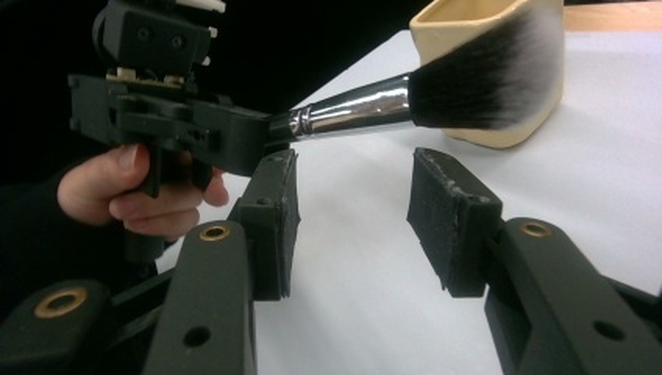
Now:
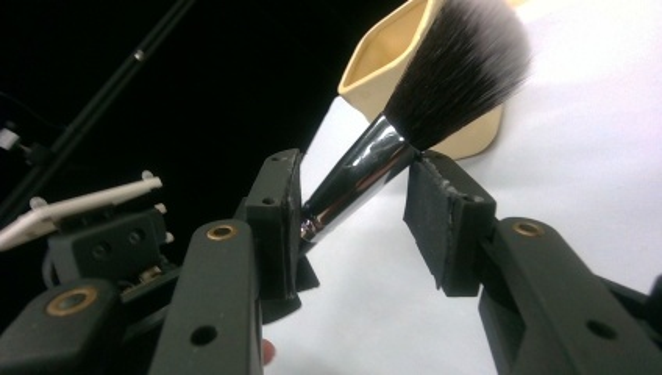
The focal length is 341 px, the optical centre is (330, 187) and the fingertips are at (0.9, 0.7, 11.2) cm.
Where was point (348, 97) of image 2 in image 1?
[416, 34]
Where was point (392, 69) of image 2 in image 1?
[471, 27]
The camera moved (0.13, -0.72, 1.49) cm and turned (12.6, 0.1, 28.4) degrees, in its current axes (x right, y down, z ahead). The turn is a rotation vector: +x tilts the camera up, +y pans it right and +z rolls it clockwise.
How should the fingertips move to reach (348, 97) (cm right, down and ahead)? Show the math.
Match in image 1: (416, 34)
Lens distortion: small
With the camera's turn undone = (416, 34) rotated by (-12.6, -0.1, -28.4) degrees = (349, 95)
Shift in y = 95 − 97 = -2 px, too small to triangulate
Depth ≈ 26.4 cm
Right of the camera = (x − centre x) × depth / focal length = (348 − 330) × 26.4 / 341 = 1.4 cm
Down from the camera = (y − centre y) × depth / focal length = (97 − 187) × 26.4 / 341 = -7.0 cm
Offset = (right, down, depth) − fingertips = (1.4, -7.0, 26.4) − (0.9, 0.7, 11.2) = (0.5, -7.7, 15.2) cm
Would the fingertips close on that exact spot? no
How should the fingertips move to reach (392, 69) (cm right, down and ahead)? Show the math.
Match in image 1: (471, 27)
Lens distortion: small
With the camera's turn undone = (471, 27) rotated by (-12.6, -0.1, -28.4) degrees = (390, 67)
Shift in x = 390 − 392 = -2 px, too small to triangulate
Depth ≈ 22.4 cm
Right of the camera = (x − centre x) × depth / focal length = (392 − 330) × 22.4 / 341 = 4.1 cm
Down from the camera = (y − centre y) × depth / focal length = (69 − 187) × 22.4 / 341 = -7.8 cm
Offset = (right, down, depth) − fingertips = (4.1, -7.8, 22.4) − (0.9, 0.7, 11.2) = (3.2, -8.5, 11.2) cm
Would the fingertips close on that exact spot? no
